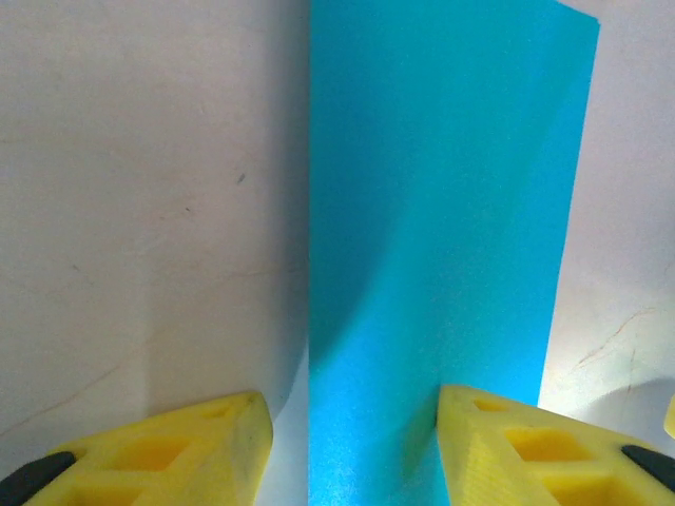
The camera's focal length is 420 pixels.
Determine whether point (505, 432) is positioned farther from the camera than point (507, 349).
no

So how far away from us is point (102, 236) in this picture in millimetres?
70

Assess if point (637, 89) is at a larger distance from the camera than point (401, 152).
yes

